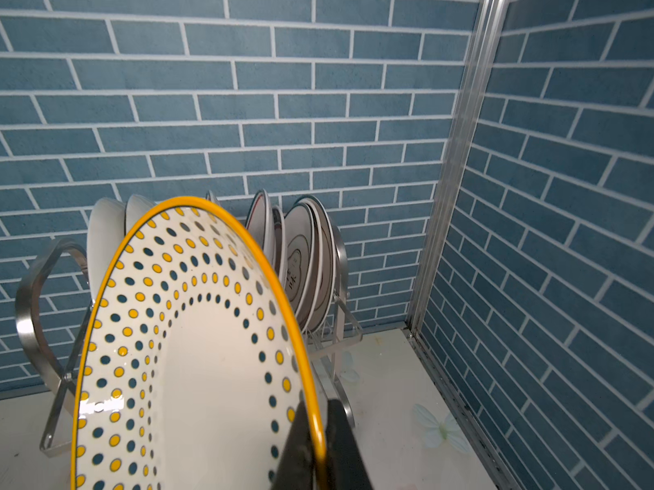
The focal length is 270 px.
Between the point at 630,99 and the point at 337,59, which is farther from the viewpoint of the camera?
the point at 337,59

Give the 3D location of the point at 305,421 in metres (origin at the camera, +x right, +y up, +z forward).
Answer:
(-0.007, -0.048, 0.079)

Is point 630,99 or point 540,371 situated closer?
point 630,99

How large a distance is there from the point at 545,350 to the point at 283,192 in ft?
1.687

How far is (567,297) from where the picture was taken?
416mm

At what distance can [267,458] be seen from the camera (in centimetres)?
12.4

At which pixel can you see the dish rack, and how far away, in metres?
(25, 313), 0.240 metres

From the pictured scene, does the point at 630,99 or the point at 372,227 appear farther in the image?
the point at 372,227

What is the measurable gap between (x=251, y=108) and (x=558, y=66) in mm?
451

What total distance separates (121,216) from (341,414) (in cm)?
28.1

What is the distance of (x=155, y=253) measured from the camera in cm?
16.9

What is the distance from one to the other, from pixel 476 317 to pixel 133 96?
0.731 m

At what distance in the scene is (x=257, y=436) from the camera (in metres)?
0.132

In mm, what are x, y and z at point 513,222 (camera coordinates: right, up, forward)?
(320, 35, 493)

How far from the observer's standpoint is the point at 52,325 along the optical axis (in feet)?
1.760

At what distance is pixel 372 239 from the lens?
66.2cm

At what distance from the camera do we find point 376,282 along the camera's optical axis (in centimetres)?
73.2

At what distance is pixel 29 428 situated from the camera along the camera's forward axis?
514 millimetres
